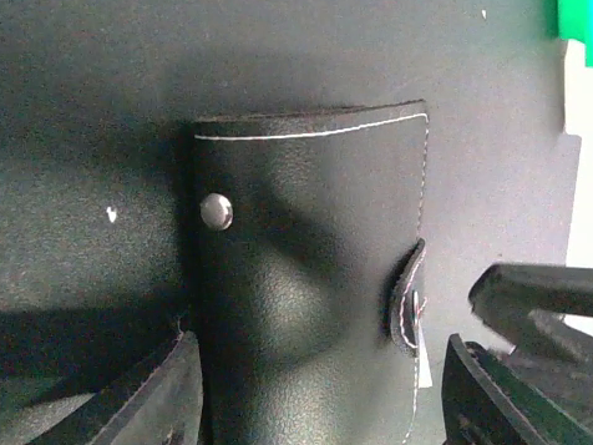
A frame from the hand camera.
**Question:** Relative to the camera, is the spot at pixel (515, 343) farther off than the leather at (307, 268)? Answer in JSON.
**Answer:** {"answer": true}

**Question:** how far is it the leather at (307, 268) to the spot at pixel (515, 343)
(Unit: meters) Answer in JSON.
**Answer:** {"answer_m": 0.075}

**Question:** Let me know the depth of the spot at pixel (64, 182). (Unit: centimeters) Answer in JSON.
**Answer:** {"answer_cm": 7.5}

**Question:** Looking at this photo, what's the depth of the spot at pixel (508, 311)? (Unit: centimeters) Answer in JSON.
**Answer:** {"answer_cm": 12.6}

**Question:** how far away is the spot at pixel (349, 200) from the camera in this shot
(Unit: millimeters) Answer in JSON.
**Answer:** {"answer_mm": 99}

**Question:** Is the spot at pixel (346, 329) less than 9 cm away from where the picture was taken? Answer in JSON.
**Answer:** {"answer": false}

